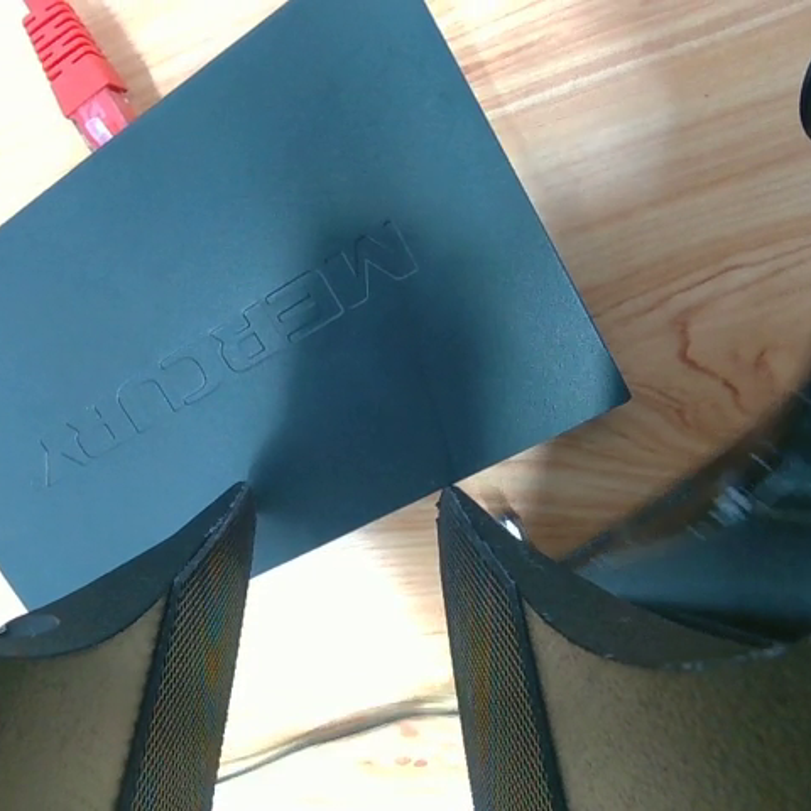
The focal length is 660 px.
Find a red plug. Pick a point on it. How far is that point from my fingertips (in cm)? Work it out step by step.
Where the fingertips would meet: at (346, 501), depth ≈ 14.9 cm
Red plug: at (87, 83), depth ≈ 14.2 cm
Ahead = object depth - fingertip depth = 14.2 - 14.9 = -0.7 cm
Right of the fingertips ≈ -5.6 cm
Down from the fingertips ≈ -9.1 cm
Straight-line distance = sqrt(ahead^2 + right^2 + down^2) = sqrt((-0.7)^2 + (-5.6)^2 + (-9.1)^2) = 10.7 cm
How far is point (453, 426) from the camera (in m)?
0.138
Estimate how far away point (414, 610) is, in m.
0.180
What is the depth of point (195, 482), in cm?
15.4
